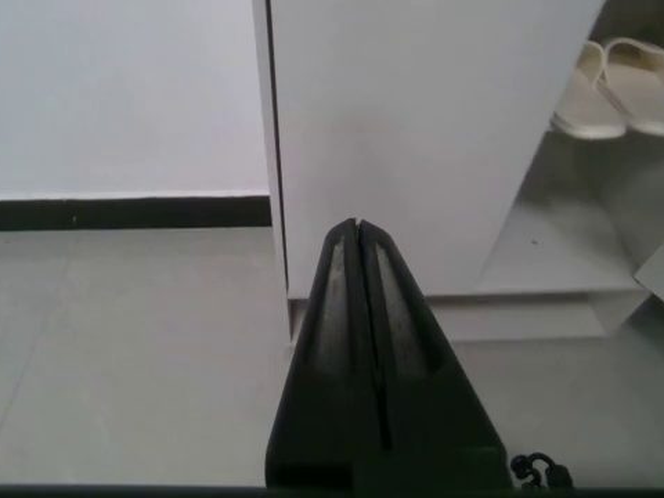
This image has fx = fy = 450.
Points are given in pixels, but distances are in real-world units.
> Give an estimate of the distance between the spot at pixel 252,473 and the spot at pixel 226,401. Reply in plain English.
My estimate is 113 millimetres.
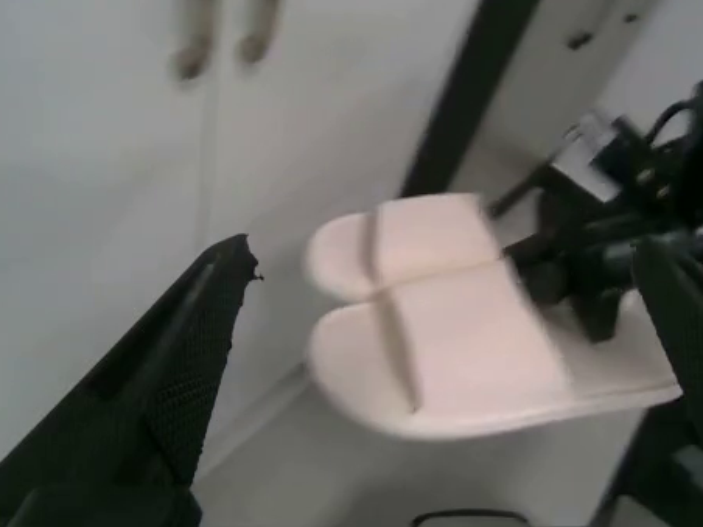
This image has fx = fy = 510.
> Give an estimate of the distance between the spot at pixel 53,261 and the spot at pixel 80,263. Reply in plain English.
My estimate is 16 millimetres.
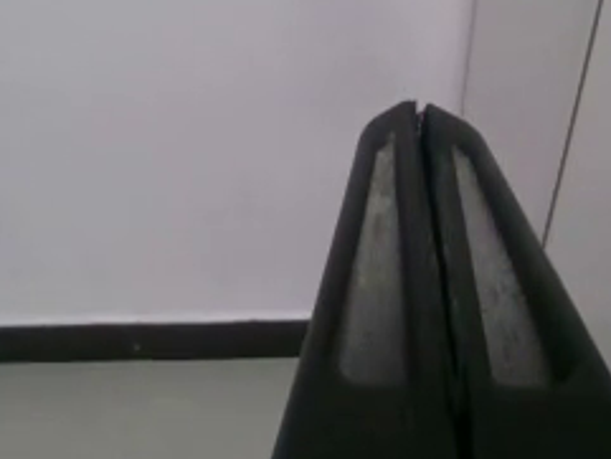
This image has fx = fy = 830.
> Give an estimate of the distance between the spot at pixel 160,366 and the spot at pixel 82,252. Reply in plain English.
My estimate is 222 millimetres.
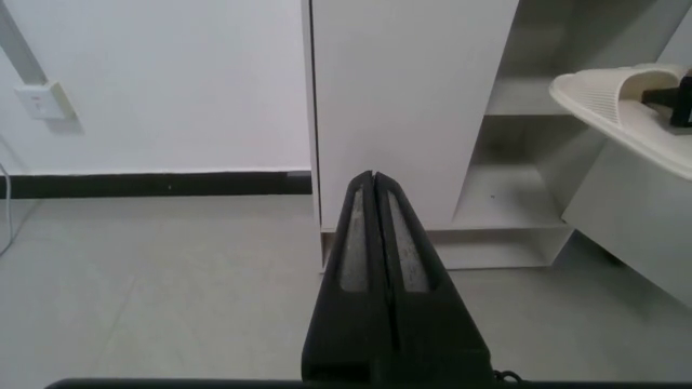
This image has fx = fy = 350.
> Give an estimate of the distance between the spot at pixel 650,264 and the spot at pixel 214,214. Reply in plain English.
My estimate is 922 millimetres.
